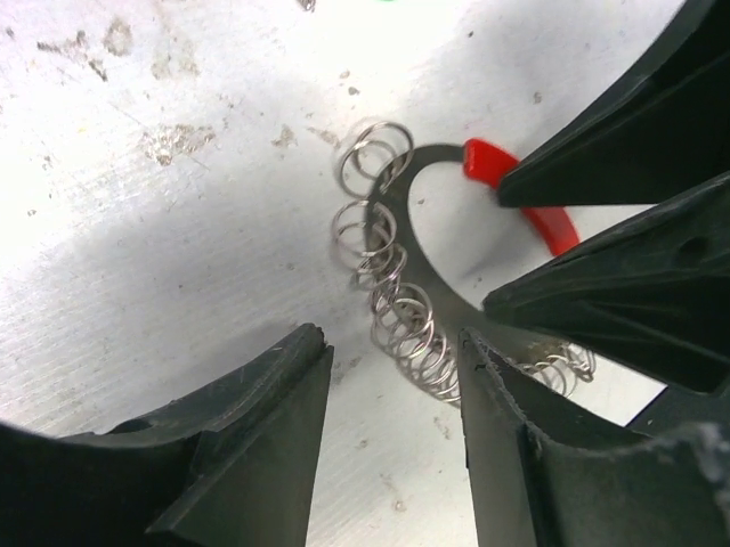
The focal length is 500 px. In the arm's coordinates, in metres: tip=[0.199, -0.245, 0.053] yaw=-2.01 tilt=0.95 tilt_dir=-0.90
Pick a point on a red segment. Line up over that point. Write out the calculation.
Red segment: at (548, 222)
Where the gripper would land: (332, 316)
Gap right in the picture: about 0.109 m
Gap up in the picture: about 0.038 m
Picture right, in the arm's axes = (cos(yaw), sin(yaw)) = (cos(-2.01), sin(-2.01)) = (-0.425, -0.905)
Picture up, in the arm's axes = (-sin(yaw), cos(yaw)) = (0.905, -0.425)
Move = gap right * picture right + gap up * picture up = 0.109 * (-0.425, -0.905) + 0.038 * (0.905, -0.425) = (-0.012, -0.115) m
New position = tip + move = (0.199, -0.245) + (-0.012, -0.115) = (0.187, -0.360) m
Length of the move = sqrt((-0.012)^2 + (-0.115)^2) = 0.116 m
Lined up before moving (within 0.02 m)? 0.116 >= 0.02, so no
